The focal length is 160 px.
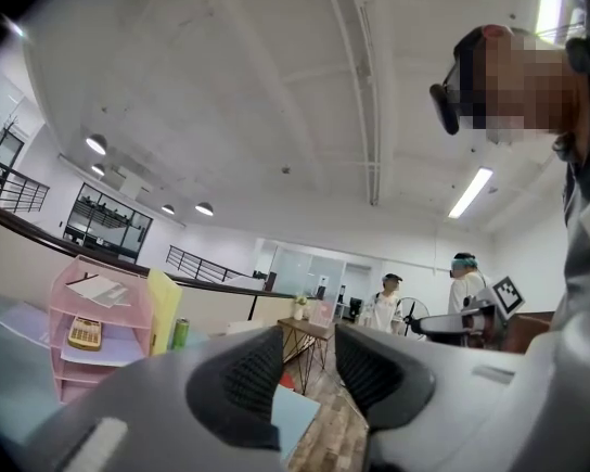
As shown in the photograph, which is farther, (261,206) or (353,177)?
(261,206)

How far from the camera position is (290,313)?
1.98 metres

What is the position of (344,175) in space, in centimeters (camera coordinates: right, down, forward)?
(107.3, -135.7, 341.3)

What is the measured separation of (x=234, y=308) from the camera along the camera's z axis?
1137 mm

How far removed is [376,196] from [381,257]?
1372mm

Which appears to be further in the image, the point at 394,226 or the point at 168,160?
the point at 168,160

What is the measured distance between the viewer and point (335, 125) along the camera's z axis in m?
2.34

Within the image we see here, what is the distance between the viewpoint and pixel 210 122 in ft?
9.18

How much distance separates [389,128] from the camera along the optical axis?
71.13 inches

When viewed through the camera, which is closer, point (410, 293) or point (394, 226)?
point (410, 293)

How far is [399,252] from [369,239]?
0.74 m

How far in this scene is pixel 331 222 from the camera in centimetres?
397.5

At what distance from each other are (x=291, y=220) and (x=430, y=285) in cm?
369.3

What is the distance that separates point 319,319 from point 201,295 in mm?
1578

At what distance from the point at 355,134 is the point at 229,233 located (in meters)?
4.59

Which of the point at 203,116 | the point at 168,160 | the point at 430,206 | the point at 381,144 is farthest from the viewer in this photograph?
the point at 168,160

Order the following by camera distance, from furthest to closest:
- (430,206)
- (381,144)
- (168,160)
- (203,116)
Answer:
1. (168,160)
2. (430,206)
3. (203,116)
4. (381,144)

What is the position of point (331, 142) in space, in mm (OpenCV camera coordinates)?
(632, -1697, 2705)

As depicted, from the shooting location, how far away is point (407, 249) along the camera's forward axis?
3089mm

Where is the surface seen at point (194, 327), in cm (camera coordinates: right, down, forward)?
(-61.7, 54.0, 82.8)

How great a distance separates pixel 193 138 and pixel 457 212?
555.0cm

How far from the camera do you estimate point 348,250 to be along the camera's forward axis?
360.2cm

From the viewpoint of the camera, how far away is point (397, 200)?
335.9cm
